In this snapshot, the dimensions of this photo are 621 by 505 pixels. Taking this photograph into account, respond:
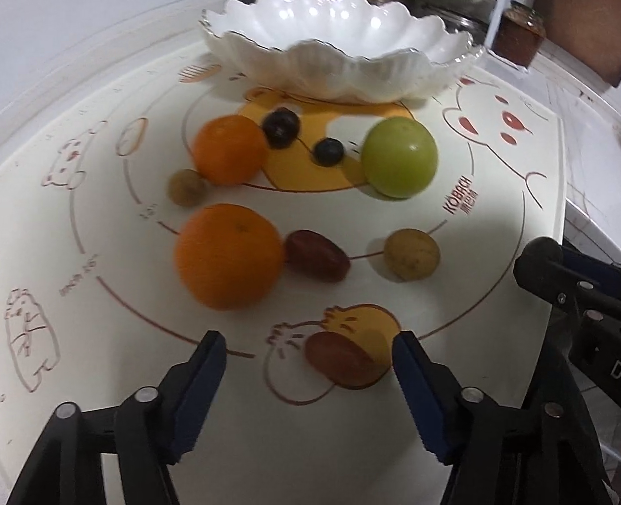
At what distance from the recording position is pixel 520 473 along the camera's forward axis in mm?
51

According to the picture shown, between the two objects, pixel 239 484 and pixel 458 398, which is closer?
pixel 458 398

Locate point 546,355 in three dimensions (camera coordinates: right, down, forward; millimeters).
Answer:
(137, 59, 128)

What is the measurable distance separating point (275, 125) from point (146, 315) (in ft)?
0.459

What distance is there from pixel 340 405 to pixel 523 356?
105 millimetres

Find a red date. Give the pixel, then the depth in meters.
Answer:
(342, 359), 0.117 meters

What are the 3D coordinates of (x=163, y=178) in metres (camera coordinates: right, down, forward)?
(-0.099, -0.050, 0.183)

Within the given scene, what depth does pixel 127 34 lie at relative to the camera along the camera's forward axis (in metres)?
0.307

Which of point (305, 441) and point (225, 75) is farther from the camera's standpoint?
point (225, 75)

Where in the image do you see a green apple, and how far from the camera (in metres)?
[400,156], 0.154 metres

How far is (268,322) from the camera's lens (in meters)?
0.135

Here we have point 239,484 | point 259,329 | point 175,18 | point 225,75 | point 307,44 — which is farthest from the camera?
point 175,18

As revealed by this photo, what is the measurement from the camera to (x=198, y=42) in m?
0.341

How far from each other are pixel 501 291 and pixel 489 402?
10.5 centimetres

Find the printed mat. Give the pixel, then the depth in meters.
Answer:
[499,267], 0.158 meters

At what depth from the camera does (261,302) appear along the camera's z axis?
140mm

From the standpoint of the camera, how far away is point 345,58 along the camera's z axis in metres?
0.163

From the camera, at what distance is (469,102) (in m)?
0.277

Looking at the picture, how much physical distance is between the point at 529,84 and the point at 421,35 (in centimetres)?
28.3

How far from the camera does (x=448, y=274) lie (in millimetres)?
154
